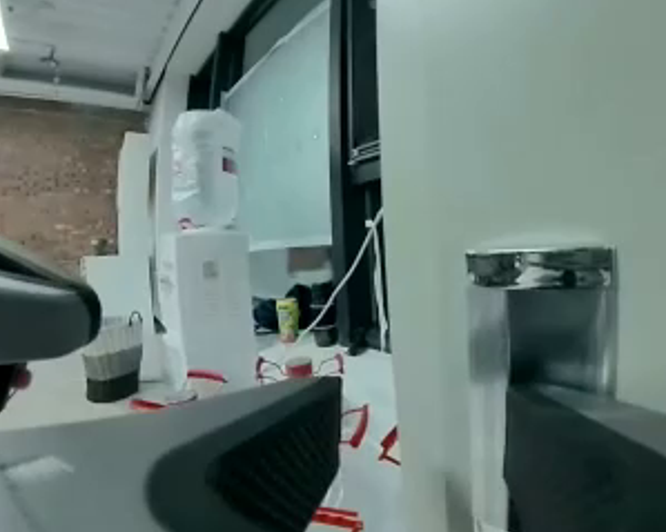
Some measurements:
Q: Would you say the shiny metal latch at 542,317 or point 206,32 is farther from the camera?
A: The more distant is point 206,32.
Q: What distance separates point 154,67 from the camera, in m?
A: It's roughly 3.265 m from the lens.
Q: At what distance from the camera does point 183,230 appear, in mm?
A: Looks like 1273 mm.
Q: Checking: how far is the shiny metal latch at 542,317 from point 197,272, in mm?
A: About 1252 mm apart.
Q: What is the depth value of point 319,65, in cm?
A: Maybe 150.5 cm.
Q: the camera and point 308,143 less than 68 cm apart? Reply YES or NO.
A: NO
